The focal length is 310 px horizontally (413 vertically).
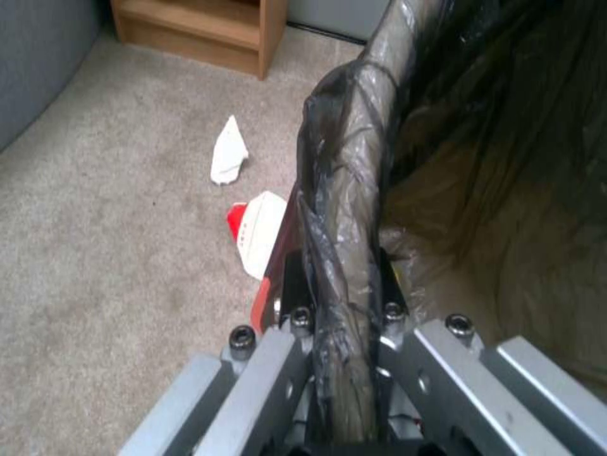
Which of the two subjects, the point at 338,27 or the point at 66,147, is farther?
the point at 338,27

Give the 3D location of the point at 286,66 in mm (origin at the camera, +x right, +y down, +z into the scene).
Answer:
(-47, -354, 888)

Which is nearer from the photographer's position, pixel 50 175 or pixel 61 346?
pixel 61 346

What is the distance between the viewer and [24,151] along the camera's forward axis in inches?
21.90

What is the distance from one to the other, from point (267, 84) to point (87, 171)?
0.45 metres

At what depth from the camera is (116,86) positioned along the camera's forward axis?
72.3 cm

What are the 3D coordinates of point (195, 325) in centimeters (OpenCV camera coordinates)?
(-15.6, 10.2, 45.2)

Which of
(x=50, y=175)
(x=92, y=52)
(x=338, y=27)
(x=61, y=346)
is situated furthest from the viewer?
(x=338, y=27)

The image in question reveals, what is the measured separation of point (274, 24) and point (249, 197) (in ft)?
1.50

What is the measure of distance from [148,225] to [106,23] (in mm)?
590

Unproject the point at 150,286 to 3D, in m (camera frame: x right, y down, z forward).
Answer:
(-0.231, 0.062, 0.472)

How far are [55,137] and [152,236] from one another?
0.896ft

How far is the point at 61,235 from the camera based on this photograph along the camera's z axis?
1.582 ft

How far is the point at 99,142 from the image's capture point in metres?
0.62

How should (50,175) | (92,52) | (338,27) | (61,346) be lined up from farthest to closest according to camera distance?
(338,27) > (92,52) > (50,175) > (61,346)

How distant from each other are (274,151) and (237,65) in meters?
0.27

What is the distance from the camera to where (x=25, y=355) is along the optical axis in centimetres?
38.9

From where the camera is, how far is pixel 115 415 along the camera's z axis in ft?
1.22

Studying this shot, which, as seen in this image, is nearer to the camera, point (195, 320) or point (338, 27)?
point (195, 320)

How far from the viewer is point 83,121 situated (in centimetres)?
63.4

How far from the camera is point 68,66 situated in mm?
670

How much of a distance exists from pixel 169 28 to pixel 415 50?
84.8 cm

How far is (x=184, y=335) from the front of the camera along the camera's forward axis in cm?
44.2
